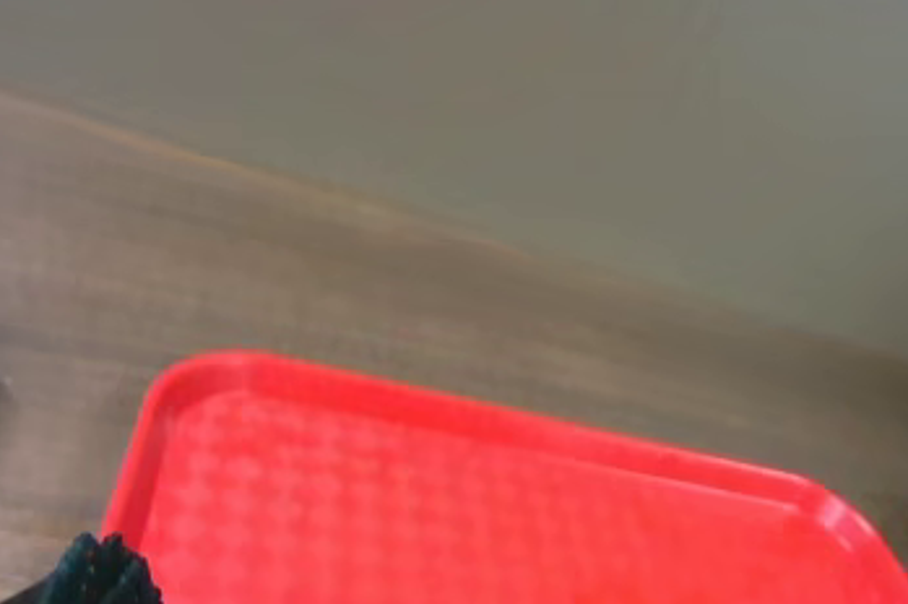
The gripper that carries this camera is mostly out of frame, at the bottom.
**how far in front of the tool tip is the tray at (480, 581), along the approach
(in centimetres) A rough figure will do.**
20 centimetres

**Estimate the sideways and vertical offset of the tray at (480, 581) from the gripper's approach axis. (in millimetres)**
41 millimetres to the left, then 195 millimetres down

